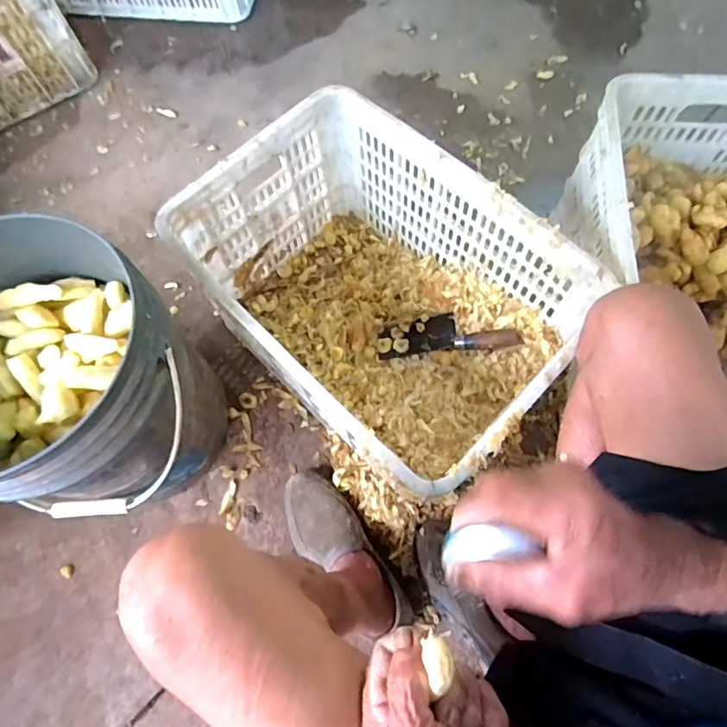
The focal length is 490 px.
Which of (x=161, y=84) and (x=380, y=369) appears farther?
(x=161, y=84)

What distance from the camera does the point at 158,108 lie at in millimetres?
1127

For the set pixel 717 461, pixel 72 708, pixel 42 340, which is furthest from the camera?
pixel 72 708

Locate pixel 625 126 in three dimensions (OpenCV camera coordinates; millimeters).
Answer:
(419, -379, 776)

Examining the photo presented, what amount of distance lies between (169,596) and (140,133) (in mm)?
1106

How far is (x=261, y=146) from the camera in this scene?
696 millimetres

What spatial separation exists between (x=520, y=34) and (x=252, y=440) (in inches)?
45.27

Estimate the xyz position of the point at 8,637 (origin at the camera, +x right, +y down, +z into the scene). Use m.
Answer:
(-0.536, 0.414, 0.733)

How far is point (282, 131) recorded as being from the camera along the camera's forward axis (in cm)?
71.2

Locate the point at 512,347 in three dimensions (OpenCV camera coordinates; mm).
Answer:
(228, -24, 742)

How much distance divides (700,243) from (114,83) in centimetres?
128.6

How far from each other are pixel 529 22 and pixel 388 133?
78.9 cm

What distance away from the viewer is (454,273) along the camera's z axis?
821mm

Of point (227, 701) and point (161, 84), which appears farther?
point (161, 84)

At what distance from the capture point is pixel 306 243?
0.935m

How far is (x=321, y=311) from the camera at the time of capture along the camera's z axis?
84.7cm

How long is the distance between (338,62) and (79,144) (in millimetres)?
618

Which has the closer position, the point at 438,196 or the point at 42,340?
the point at 42,340

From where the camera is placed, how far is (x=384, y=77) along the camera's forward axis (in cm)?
112.0

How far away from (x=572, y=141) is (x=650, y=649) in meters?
0.983

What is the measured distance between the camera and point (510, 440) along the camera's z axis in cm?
79.4

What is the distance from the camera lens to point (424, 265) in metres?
0.859

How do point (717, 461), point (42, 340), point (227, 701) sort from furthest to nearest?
point (42, 340), point (717, 461), point (227, 701)
